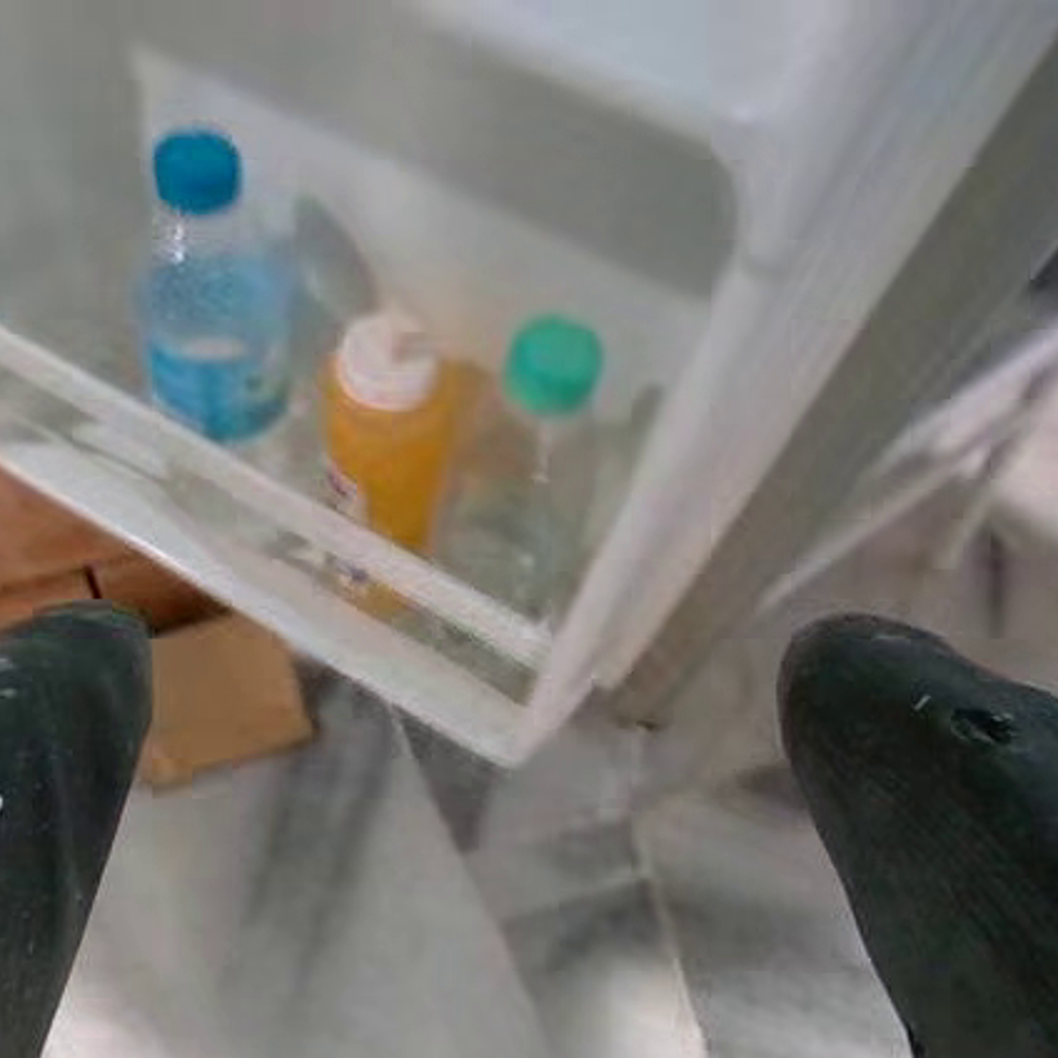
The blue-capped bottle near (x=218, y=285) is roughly 59 millimeters across.
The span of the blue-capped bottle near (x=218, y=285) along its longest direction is 120 millimeters.
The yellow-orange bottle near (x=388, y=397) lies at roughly 386 millimeters from the camera.
